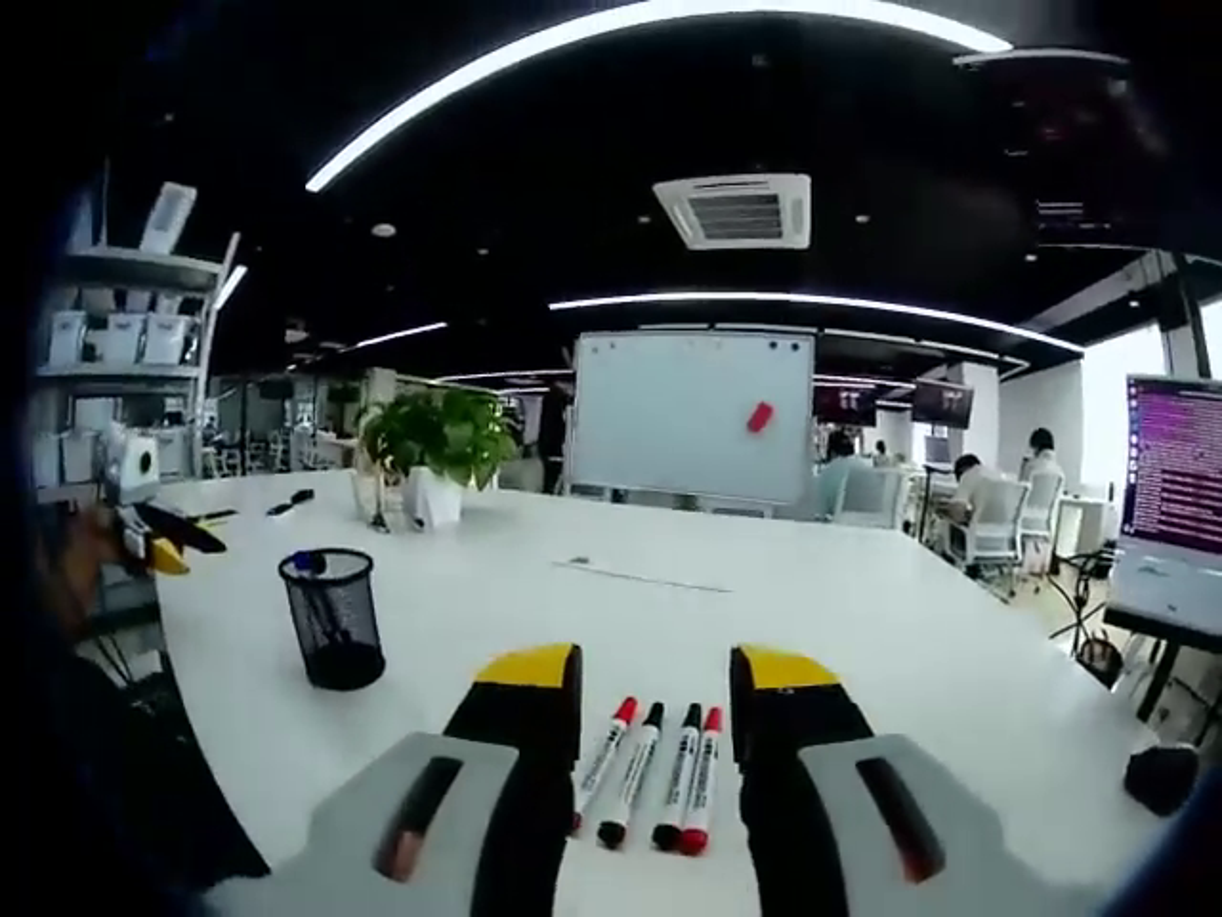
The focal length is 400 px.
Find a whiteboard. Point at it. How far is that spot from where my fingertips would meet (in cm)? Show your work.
Where the fingertips would meet: pixel (673, 631), depth ≈ 12.8 cm
Whiteboard: pixel (669, 400), depth ≈ 146.3 cm
Ahead = object depth - fingertip depth = 146.3 - 12.8 = 133.5 cm
Right of the fingertips ≈ 9.5 cm
Down from the fingertips ≈ -29.9 cm
Distance = √(ahead² + right² + down²) = √(133.5² + 9.5² + (-29.9)²) = 137.1 cm
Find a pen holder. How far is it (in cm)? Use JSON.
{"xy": [329, 577], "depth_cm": 21.9}
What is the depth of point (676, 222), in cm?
242.0
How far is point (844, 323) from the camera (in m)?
4.498
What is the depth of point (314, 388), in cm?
436.2
